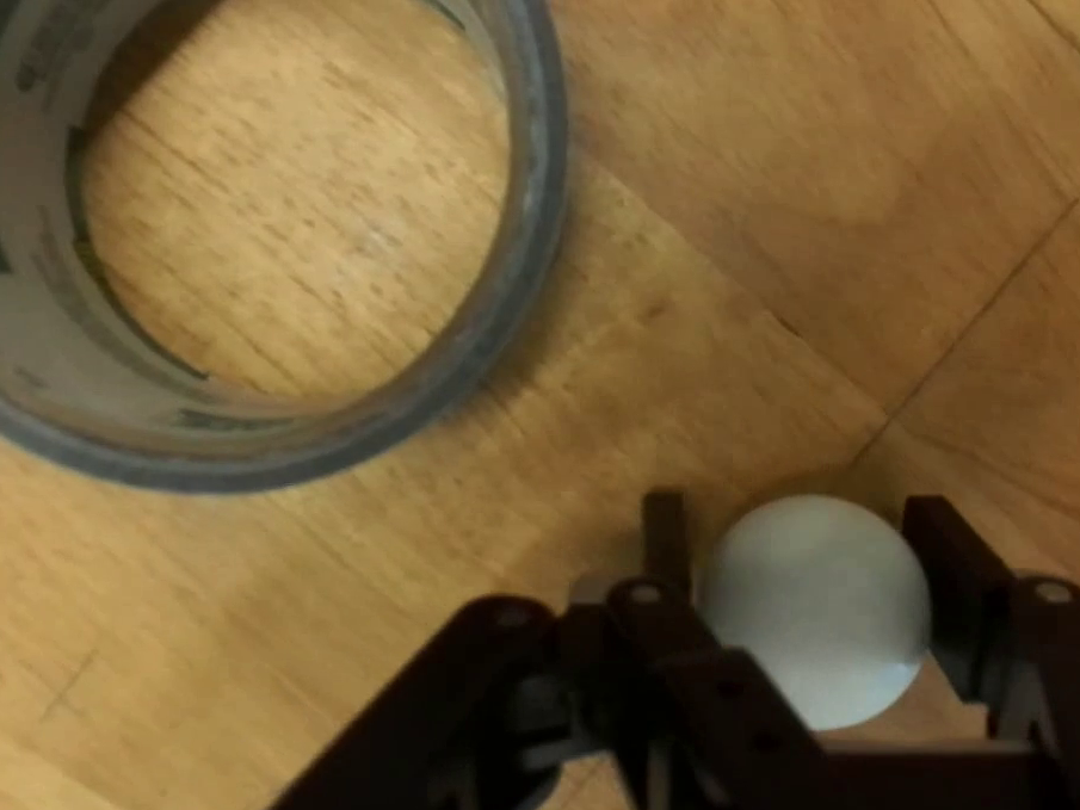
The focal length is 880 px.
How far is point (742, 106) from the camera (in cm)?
16.1
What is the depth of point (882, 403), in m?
0.172
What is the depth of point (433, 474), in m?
0.165
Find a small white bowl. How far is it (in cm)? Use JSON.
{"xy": [815, 608], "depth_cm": 14.8}
